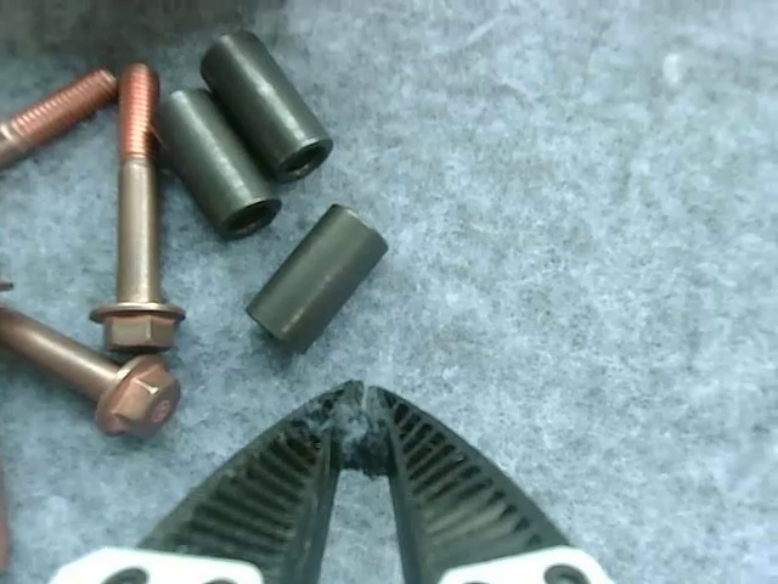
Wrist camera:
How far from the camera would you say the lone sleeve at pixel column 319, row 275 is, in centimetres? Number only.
12.5
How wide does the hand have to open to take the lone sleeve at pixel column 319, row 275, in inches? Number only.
0.7
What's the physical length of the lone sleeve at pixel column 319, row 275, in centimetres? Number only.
3.3
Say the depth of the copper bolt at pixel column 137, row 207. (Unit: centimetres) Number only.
13.4
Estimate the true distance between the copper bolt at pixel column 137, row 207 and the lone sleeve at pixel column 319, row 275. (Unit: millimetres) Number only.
49
